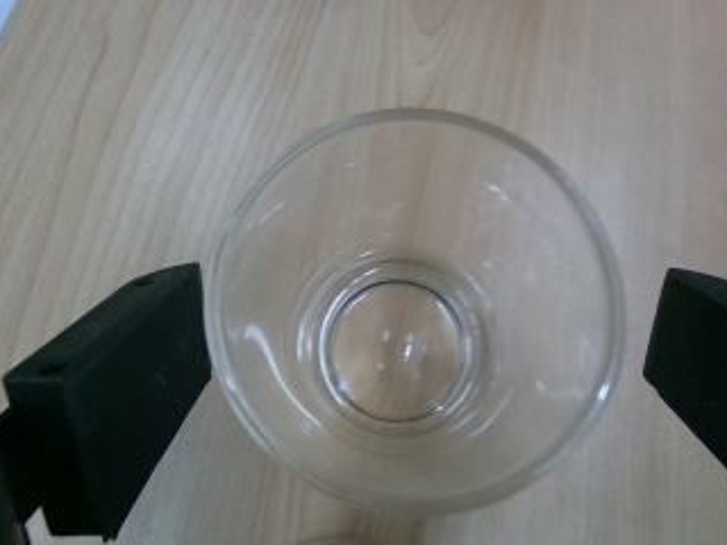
**How far does the camera sit from the point at [564, 139] (centimetres)? Round it.**
Around 19cm.

**How far does the camera sit from the point at [548, 514] (centimetres)? Round it.**
Around 15cm.

**How far does the camera sit from the point at [212, 466] (centimetres)? Round it.**
Around 16cm.

**How far does the camera sit from the point at [196, 175] (centimetres)? Round it.**
Around 19cm.

**How far does the camera sit from the point at [87, 384] (centimetres)? Round it.**
Around 6cm.

